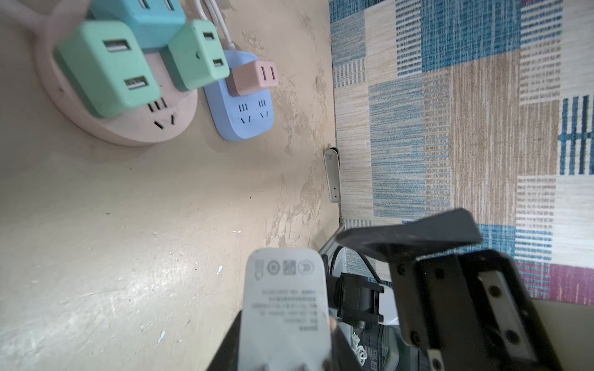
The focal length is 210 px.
Q: Is the pink charger at (254, 79) nearer the camera than the round socket at (129, 135), or is it the reverse?
A: round socket
Q: Is the surface at (514, 25) nearer the camera than the surface at (276, 22), or is it the reverse?
A: surface at (276, 22)
Q: Is the surface at (356, 350) nearer the camera than the surface at (223, 103), or is it the reverse?
A: surface at (356, 350)
Q: Is the blue socket at (245, 125) nearer the camera than the surface at (135, 266), or is it the reverse?
A: surface at (135, 266)
Q: Estimate depth: the surface at (155, 260). I need it in m. Digits only.
A: 0.198
